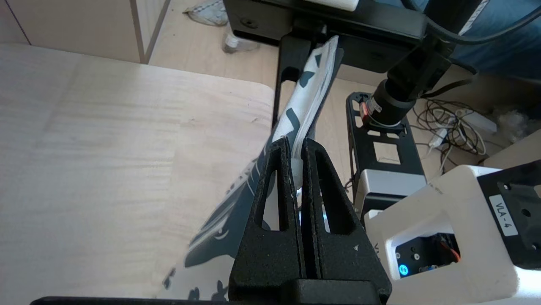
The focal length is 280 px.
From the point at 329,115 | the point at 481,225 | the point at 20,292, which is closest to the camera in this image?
the point at 20,292

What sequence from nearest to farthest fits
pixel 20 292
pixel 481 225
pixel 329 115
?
pixel 20 292
pixel 481 225
pixel 329 115

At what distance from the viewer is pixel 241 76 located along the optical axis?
5.221ft

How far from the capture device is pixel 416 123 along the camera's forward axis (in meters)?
1.62

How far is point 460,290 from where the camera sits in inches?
11.59

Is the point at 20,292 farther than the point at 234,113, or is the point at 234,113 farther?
the point at 234,113

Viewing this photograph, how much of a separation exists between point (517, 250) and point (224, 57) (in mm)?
1608

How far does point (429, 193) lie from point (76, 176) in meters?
0.41

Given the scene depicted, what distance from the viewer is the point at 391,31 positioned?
0.17 meters

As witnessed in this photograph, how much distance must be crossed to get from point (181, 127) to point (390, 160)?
0.45 meters

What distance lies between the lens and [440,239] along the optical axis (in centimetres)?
49.5

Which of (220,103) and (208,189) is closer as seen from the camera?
(208,189)

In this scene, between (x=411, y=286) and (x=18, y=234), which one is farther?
(x=411, y=286)

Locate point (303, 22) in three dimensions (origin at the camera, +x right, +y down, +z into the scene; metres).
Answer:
(0.021, -0.086, 0.177)

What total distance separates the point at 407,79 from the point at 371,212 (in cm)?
26.1

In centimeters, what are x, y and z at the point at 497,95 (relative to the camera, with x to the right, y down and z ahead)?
(139.6, -36.3, 167.5)

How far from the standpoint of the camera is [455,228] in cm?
31.0

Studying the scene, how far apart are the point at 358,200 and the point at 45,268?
48.9cm

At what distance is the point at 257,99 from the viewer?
38.0 centimetres

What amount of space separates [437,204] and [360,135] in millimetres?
296

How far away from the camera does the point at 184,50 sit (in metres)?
1.60

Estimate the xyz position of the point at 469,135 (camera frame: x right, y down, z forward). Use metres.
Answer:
(1.202, -0.119, 1.647)

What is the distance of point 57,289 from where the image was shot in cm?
21.6
